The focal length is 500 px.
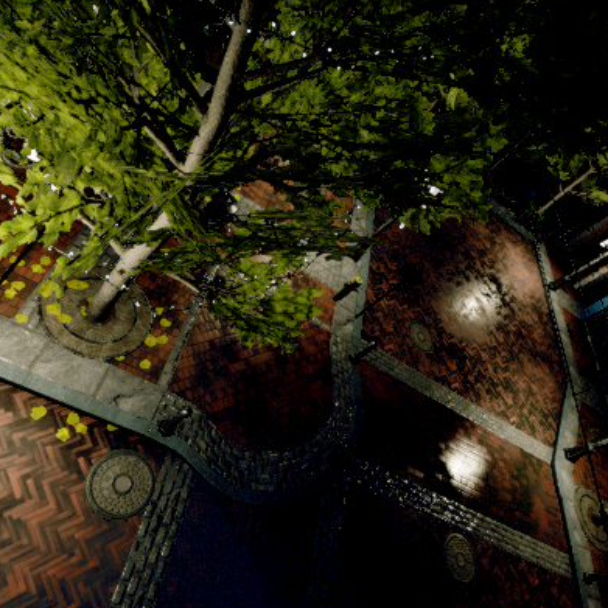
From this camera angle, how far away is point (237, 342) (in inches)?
410

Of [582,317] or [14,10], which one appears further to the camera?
[582,317]

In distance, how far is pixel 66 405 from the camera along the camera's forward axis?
8090 millimetres

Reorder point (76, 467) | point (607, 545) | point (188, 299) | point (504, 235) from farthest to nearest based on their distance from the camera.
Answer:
point (504, 235) > point (607, 545) > point (188, 299) > point (76, 467)

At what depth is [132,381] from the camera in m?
8.80

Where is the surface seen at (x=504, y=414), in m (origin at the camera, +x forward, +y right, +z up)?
(14.82, 6.14, -3.33)

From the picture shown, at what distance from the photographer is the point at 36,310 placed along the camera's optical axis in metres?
8.51

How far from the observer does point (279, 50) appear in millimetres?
5683

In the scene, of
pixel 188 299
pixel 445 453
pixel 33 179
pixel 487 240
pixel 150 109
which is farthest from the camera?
pixel 487 240

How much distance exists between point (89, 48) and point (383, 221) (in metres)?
13.0

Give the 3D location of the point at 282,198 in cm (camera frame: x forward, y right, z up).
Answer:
(1369, -55, 295)

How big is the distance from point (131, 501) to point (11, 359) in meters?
2.81

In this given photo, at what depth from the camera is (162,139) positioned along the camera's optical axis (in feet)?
17.4

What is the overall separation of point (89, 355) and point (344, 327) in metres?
6.00

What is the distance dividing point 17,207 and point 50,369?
3.14 m

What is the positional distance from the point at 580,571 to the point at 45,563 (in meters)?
12.8

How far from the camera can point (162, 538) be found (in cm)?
799

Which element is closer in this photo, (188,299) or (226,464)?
(226,464)

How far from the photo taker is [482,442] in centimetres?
1354

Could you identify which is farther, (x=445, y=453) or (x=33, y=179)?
(x=445, y=453)

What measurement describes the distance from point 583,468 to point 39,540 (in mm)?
15295

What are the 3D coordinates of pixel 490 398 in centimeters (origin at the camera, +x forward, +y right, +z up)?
(1480, 570, -285)

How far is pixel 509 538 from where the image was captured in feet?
40.2
